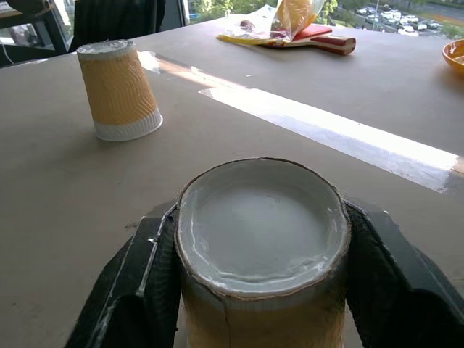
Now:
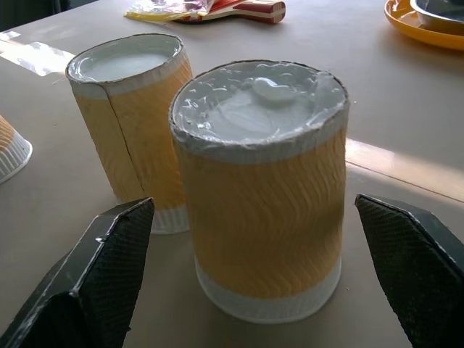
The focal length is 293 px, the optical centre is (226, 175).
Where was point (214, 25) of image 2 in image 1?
[294, 51]
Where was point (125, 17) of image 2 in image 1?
[217, 38]
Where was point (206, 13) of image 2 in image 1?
[289, 41]
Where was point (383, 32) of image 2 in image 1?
[439, 69]
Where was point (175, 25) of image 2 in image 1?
[260, 48]
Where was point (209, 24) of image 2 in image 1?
[290, 50]
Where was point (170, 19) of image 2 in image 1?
[257, 44]
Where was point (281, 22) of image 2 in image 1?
[350, 54]
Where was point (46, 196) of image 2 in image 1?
[180, 146]
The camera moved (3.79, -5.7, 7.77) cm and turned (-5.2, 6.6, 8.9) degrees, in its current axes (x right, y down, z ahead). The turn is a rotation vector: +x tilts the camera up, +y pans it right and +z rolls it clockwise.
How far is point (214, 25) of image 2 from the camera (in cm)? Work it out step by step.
Same point in image 1: (294, 51)
Lens distortion: small
Without the rotation = (294, 51) rotated by (5.2, -6.6, -8.9) degrees = (239, 14)
Parallax in x = 239 - 214 = 25 px
Pixels from centre = 239 - 226 = 13 px
Depth = (focal length × move right - pixels from centre × move ahead) / parallax = (293 × 3.79 - 13 × 7.77) / 25 = (1110.47 - 101.01) / 25 = 1009.46 / 25 = 40.4 cm
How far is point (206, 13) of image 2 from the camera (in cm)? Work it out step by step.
Same point in image 1: (289, 41)
Lens distortion: small
Without the rotation = (289, 41) rotated by (5.2, -6.6, -8.9) degrees = (233, 4)
Parallax in x = 233 - 206 = 27 px
Pixels from centre = 233 - 226 = 7 px
Depth = (focal length × move right - pixels from centre × move ahead) / parallax = (293 × 3.79 - 7 × 7.77) / 27 = (1110.47 - 54.39) / 27 = 1056.08 / 27 = 39.1 cm
